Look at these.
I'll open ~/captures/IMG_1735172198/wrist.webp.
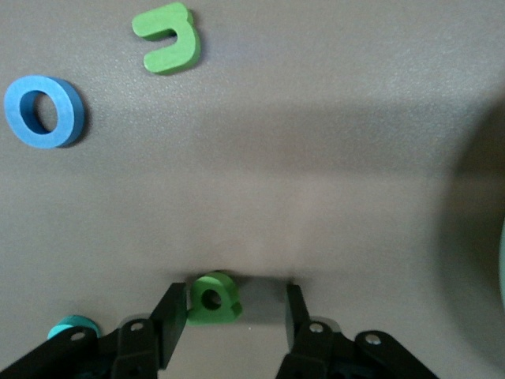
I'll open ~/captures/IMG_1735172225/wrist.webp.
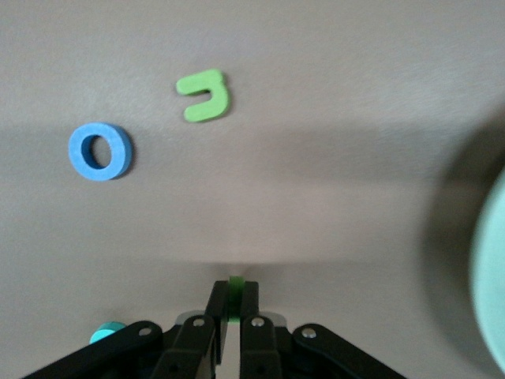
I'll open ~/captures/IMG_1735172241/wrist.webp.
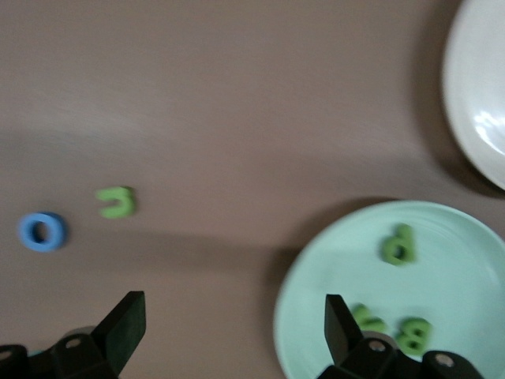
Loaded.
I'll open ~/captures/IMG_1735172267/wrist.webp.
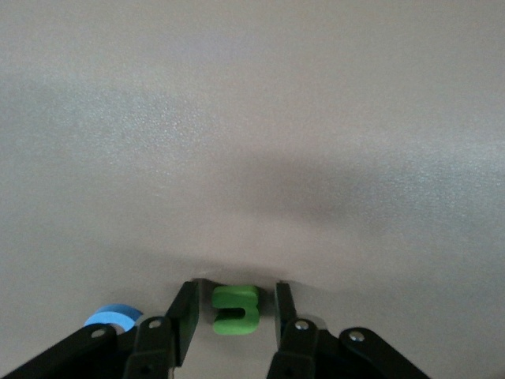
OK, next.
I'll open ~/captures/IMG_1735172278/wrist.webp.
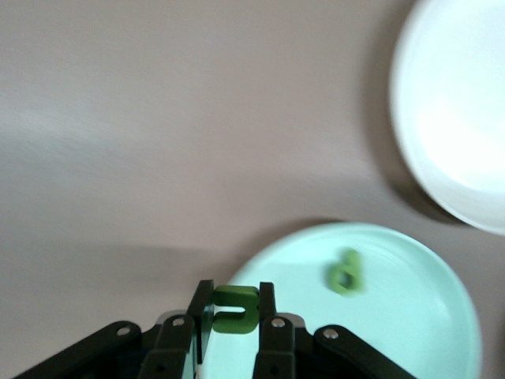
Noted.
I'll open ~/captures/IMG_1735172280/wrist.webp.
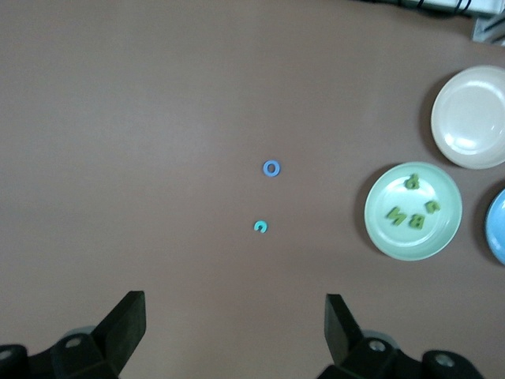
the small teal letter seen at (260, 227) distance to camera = 0.632 m
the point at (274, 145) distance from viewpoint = 0.624 m
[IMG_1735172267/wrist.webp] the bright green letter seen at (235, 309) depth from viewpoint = 0.159 m
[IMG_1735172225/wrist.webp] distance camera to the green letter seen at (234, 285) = 0.166 m
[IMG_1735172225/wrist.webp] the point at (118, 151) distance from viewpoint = 0.163 m
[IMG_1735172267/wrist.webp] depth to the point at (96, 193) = 0.155 m
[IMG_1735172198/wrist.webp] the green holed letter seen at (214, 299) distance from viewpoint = 0.153 m
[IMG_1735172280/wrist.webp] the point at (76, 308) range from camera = 0.641 m
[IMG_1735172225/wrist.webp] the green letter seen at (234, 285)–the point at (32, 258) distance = 0.129 m
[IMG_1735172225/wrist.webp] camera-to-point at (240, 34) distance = 0.156 m
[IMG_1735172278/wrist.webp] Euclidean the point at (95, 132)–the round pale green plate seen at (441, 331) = 0.290 m
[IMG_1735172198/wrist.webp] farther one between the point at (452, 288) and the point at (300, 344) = the point at (452, 288)
